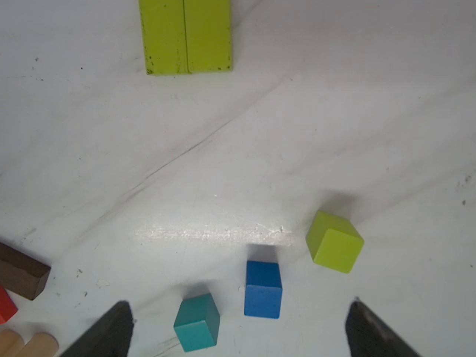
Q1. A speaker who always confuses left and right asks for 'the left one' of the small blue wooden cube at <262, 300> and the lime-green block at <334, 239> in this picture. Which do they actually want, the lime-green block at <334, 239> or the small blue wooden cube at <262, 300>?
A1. The lime-green block.

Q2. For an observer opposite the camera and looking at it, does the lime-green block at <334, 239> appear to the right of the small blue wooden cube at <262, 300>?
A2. No.

